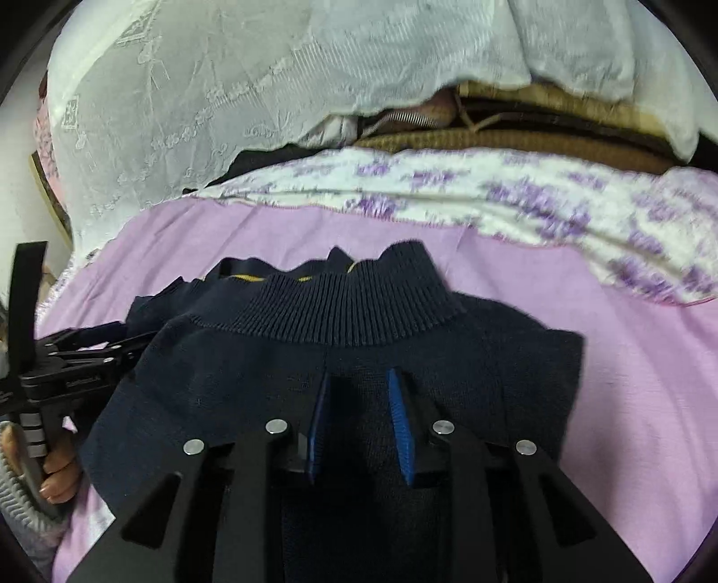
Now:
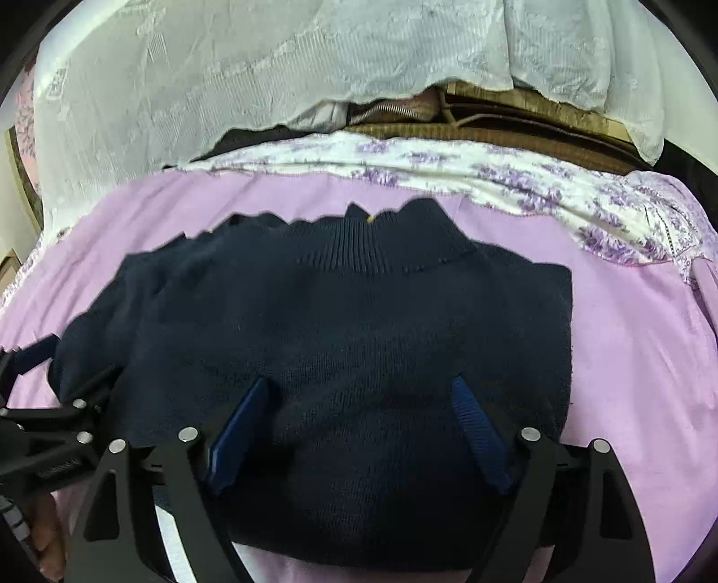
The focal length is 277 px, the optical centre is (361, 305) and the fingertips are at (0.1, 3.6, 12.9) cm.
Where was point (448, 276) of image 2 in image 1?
[431, 348]
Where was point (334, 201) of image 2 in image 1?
[324, 239]
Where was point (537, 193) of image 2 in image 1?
[559, 216]
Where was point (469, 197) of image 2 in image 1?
[475, 228]
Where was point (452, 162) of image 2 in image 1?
[457, 182]
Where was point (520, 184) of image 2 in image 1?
[538, 205]
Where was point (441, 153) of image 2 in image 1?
[448, 170]
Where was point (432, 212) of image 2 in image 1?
[417, 261]
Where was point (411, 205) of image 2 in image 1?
[394, 251]
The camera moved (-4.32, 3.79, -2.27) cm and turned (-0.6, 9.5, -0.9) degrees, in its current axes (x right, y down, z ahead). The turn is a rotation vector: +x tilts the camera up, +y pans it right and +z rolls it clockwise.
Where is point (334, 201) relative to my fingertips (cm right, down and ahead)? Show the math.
Same point in image 1: (324, 239)
Lens distortion: small
With the camera's turn undone = (324, 239) rotated by (0.6, -9.5, 0.9) degrees = (277, 232)
Disparity in x = 277 - 334 = -57 px
Pixels from centre = 277 - 361 = -84 px
Depth = (focal length × move right - pixels from centre × move ahead) / disparity = (277 × (-4.32) - (-84) × (-2.27)) / (-57) = (-1196.64 - 190.68) / (-57) = -1387.32 / (-57) = 24.3 cm
Right of the camera ≈ -2.6 cm
Down from the camera ≈ -9.7 cm
Offset = (right, down, depth) - fingertips = (-2.6, -9.7, 24.3) - (0.1, 3.6, 12.9) = (-2.7, -13.3, 11.4) cm
Between the fingers? no
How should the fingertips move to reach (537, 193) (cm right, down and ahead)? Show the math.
Same point in image 1: (559, 216)
Lens distortion: too large to triangulate
Depth ≈ 20.4 cm
Right of the camera ≈ 16.4 cm
Down from the camera ≈ -10.5 cm
Offset = (right, down, depth) - fingertips = (16.4, -10.5, 20.4) - (0.1, 3.6, 12.9) = (16.3, -14.1, 7.5) cm
Between the fingers? no
